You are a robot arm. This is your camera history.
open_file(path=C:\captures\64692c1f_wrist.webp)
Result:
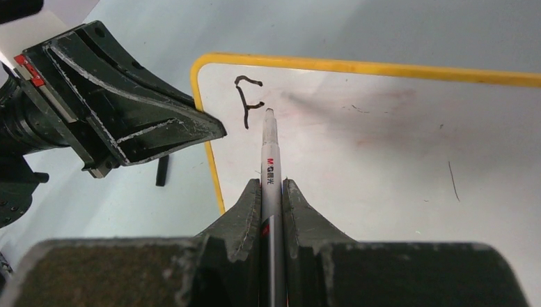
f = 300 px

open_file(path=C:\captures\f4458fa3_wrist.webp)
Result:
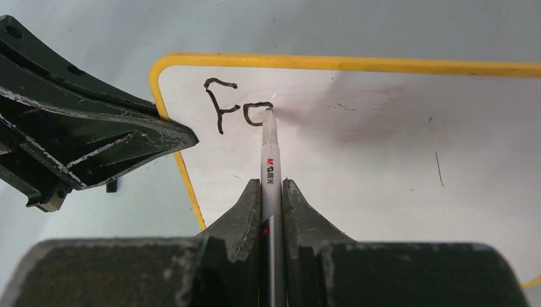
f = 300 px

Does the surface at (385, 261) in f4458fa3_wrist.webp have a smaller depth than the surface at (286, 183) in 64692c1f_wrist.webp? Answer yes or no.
Yes
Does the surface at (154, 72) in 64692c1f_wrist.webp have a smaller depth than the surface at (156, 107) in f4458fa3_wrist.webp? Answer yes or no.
No
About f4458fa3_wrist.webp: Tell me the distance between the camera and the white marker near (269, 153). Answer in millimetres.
Around 147 millimeters
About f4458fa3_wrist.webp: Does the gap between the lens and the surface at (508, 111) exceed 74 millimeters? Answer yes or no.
Yes
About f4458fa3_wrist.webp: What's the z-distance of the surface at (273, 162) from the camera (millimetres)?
Around 144 millimeters
